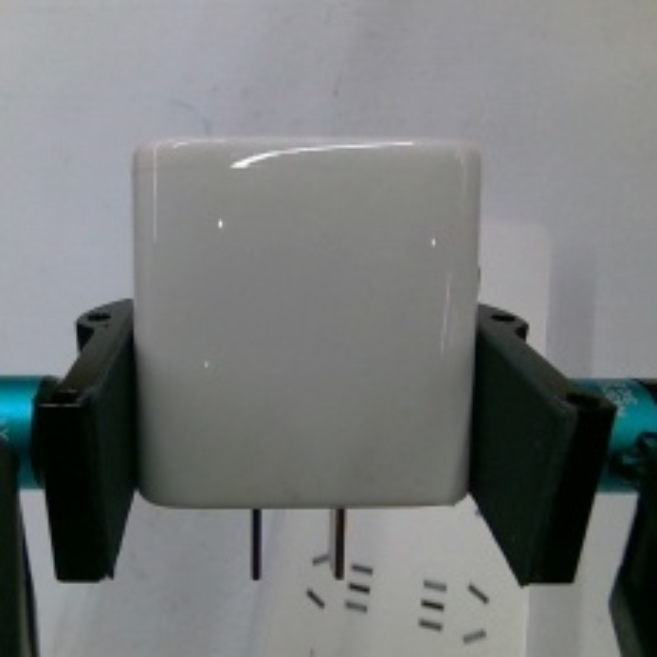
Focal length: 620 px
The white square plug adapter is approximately 5 cm in width.
